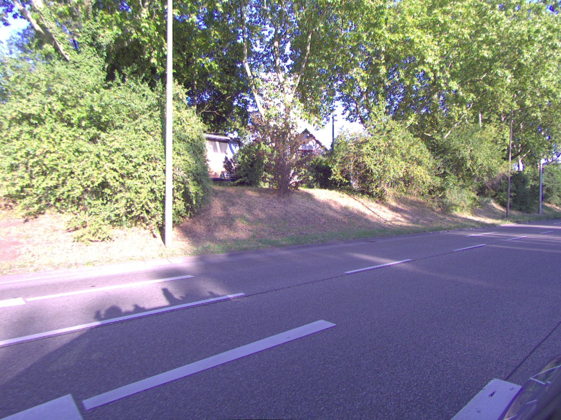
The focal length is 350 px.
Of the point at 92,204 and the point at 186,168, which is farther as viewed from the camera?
the point at 186,168

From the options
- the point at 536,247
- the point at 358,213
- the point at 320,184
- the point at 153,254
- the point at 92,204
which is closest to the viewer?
the point at 153,254

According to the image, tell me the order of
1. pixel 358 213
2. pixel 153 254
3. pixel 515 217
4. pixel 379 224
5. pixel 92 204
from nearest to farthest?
pixel 153 254
pixel 92 204
pixel 379 224
pixel 358 213
pixel 515 217

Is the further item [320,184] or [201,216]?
[320,184]

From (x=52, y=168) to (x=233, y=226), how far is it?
268 inches

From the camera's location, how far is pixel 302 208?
61.3 feet

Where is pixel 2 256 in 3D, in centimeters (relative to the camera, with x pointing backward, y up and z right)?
(-821, -110, -684)

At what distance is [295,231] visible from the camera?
14994 mm

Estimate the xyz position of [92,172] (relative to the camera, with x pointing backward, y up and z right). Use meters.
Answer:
(-9.20, 0.99, -5.12)

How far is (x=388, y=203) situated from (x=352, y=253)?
51.1 feet

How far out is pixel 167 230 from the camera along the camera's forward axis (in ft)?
34.4

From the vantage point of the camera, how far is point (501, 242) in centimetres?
1401

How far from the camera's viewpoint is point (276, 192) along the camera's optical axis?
19341mm

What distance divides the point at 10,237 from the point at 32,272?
11.3ft

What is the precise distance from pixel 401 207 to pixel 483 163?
9962 millimetres

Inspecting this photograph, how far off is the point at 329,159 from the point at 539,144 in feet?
95.5

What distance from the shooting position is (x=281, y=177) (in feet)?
60.7

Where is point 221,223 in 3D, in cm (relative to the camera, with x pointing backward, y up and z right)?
(-1433, -54, -248)

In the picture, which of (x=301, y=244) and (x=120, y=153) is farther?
(x=301, y=244)

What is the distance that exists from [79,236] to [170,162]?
3433 mm

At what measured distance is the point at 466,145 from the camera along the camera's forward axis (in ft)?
97.9

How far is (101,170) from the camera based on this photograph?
29.9 ft

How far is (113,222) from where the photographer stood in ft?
37.3
